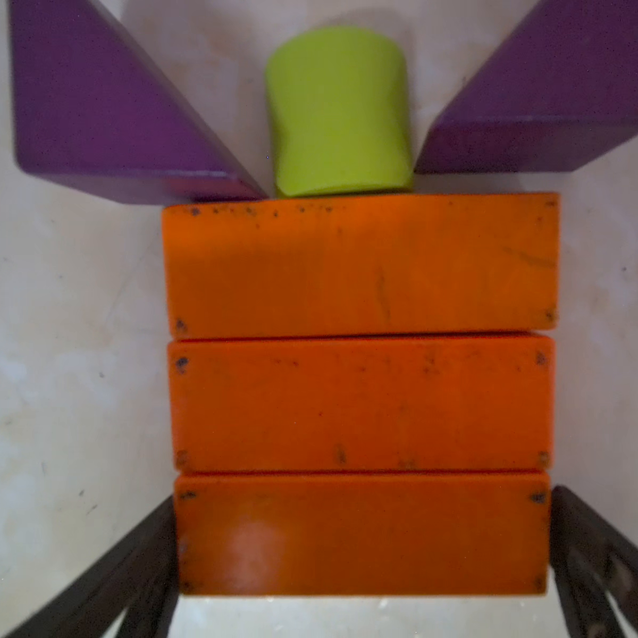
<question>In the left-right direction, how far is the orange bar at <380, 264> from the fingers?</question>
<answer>4 millimeters right</answer>
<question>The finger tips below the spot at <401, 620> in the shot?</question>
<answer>no</answer>
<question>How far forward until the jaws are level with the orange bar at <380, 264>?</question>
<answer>16 millimeters</answer>
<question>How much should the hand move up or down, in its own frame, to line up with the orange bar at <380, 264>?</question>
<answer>61 millimeters up</answer>
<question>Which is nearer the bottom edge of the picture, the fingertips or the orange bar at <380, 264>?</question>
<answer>the fingertips</answer>
